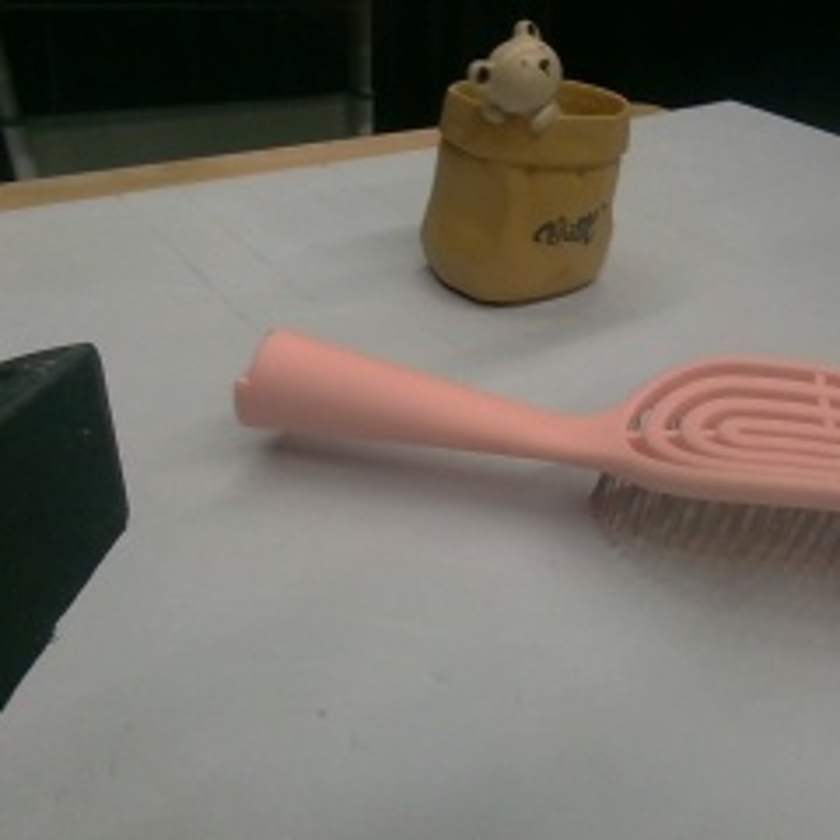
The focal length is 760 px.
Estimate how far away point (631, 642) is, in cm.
18.6
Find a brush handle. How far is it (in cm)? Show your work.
Pixel: (316, 390)
Opposite edges: (244, 374), (597, 425)
Apparent span = sqrt((597 - 244)**2 + (425 - 374)**2) = 357 px
True span ~ 10.0 cm
Depth = focal length * true span / apparent span = 760 * 10.0 / 357 = 21.3 cm
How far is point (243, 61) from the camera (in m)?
1.653
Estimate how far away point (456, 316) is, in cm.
31.5
